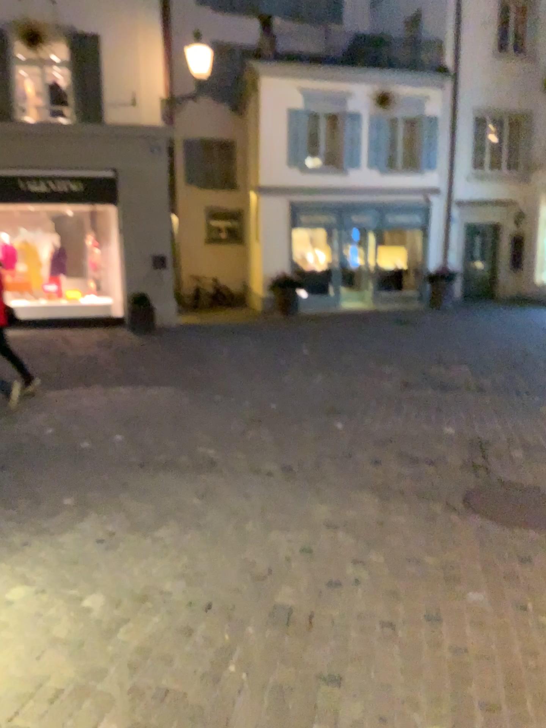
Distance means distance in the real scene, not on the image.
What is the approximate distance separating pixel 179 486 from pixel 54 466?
3.91 ft

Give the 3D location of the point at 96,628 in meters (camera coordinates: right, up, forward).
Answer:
(-0.80, -1.24, 2.79)

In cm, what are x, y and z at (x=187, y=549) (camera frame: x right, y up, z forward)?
(-48, -110, 350)

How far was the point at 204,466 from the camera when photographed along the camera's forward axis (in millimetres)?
4902

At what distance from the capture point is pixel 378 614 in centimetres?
285

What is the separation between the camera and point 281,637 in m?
2.68

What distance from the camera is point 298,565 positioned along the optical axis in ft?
10.8

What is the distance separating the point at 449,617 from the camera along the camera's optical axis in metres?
2.86

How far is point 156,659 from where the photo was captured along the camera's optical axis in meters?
2.53

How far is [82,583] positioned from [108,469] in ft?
5.66

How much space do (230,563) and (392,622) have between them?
95cm

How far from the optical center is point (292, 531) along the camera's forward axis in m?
3.72

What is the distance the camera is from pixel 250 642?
8.64 ft

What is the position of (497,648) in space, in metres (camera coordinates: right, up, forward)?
(0.97, -1.26, 2.63)

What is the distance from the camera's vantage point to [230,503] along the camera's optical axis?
13.6ft
